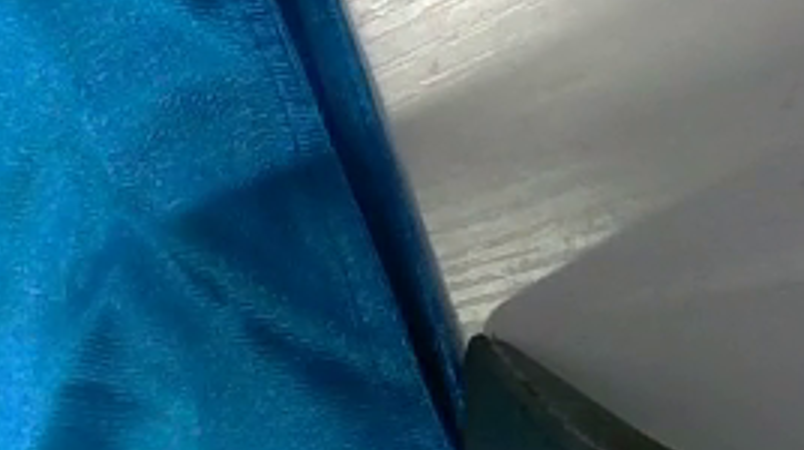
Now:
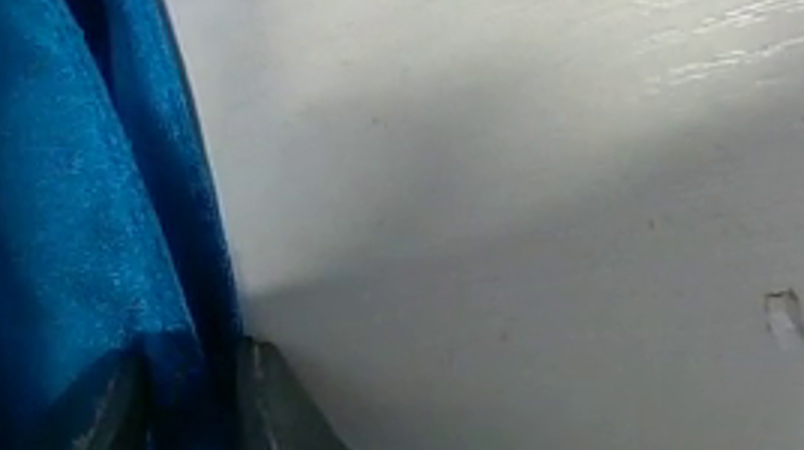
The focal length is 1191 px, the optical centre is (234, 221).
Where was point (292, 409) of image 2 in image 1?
on the gripper
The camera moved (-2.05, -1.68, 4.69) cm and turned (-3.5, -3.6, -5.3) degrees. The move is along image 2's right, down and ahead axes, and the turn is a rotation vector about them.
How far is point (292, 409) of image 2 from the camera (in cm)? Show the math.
Match in image 1: it moves with the camera, so can't triangulate
Depth by eye: about 11.8 cm
